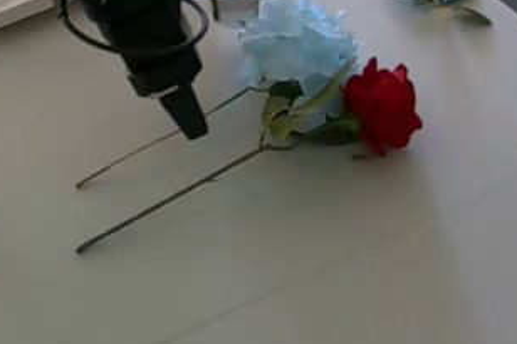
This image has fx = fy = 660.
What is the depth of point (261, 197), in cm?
61.1
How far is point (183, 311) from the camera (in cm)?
54.5
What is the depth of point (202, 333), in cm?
52.8
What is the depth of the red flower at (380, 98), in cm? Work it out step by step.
True size ~ 8.1 cm
Opposite edges: (366, 66), (402, 147)
Apparent size = sqrt((402 - 366)**2 + (147 - 66)**2) = 89 px
Depth = focal length * true size / apparent size = 660 * 8.1 / 89 = 60.1 cm
